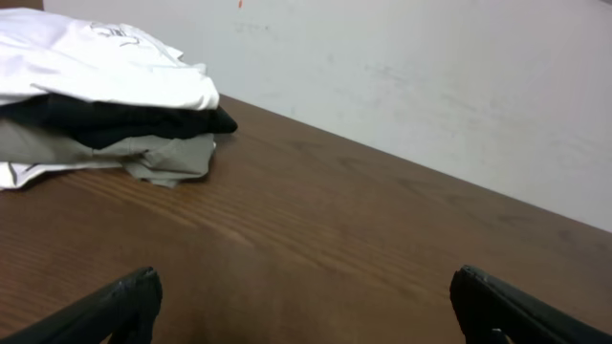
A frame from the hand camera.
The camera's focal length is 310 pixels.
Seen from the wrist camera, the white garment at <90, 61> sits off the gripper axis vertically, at 4 centimetres up.
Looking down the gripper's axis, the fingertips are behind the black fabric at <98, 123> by 20 centimetres.
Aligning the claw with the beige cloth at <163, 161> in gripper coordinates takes 15 centimetres left and 6 centimetres down.
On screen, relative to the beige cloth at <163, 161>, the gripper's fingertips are lower.
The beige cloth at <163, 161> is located 28 centimetres from the end effector's fingertips.
